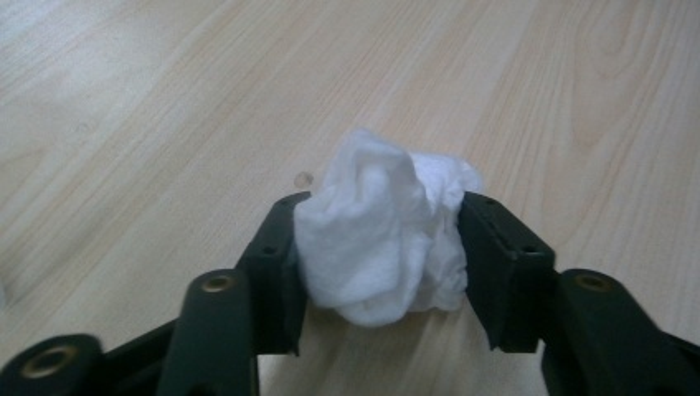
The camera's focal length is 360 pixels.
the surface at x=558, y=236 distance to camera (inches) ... 4.7
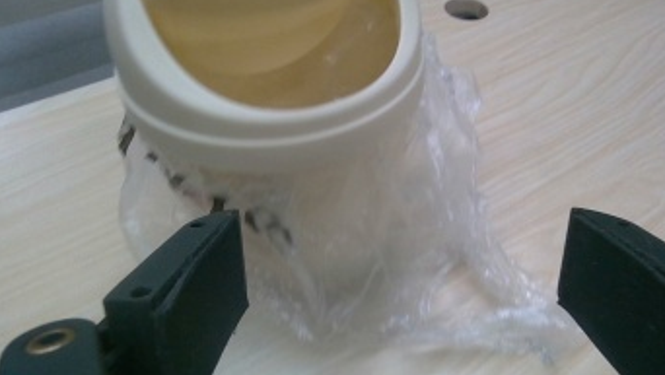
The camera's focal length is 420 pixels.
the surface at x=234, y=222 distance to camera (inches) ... 3.7
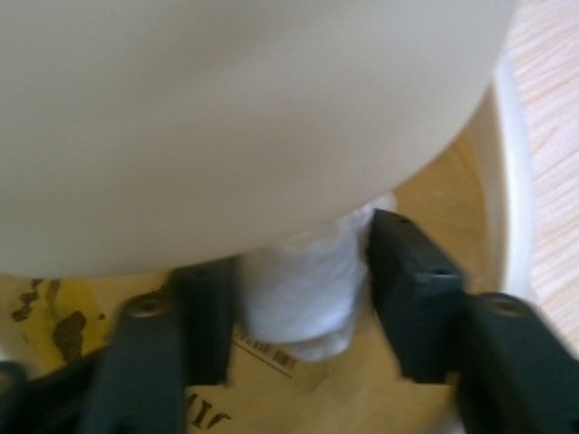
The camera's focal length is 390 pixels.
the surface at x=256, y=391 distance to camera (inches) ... 7.9
